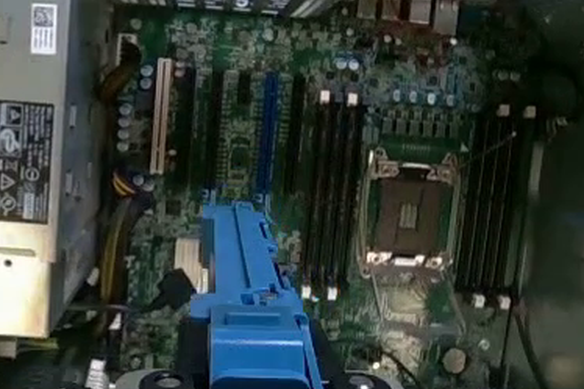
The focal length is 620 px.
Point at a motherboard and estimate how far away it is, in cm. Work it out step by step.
Position in the image: (370, 135)
Edges: (115, 194), (517, 203)
Apparent span = sqrt((517 - 115)**2 + (203 - 194)**2) = 402 px
True span ~ 31.2 cm
Distance = focal length * true span / apparent span = 620 * 31.2 / 402 = 48.1 cm
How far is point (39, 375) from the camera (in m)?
0.407
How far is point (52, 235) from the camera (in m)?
0.330
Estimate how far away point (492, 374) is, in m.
0.497
